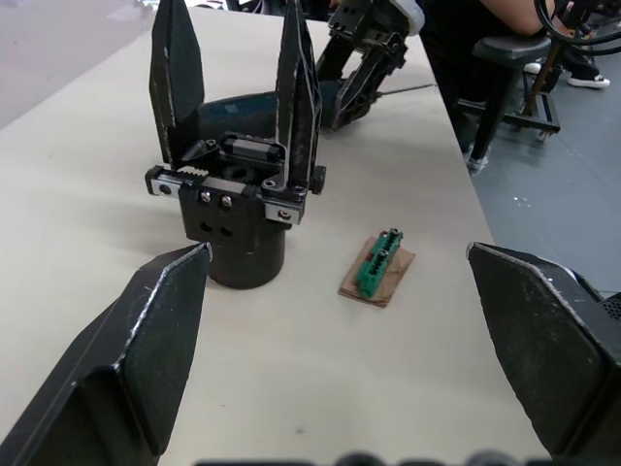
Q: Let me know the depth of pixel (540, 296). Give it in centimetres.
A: Somewhere near 7.1 centimeters.
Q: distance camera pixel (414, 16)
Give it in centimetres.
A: It's roughly 29.2 centimeters from the lens.
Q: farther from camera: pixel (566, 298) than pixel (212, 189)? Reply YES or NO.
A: NO
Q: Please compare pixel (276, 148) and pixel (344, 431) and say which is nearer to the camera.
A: I'd say pixel (344, 431).
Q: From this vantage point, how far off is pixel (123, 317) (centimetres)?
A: 6.4 centimeters from the camera.
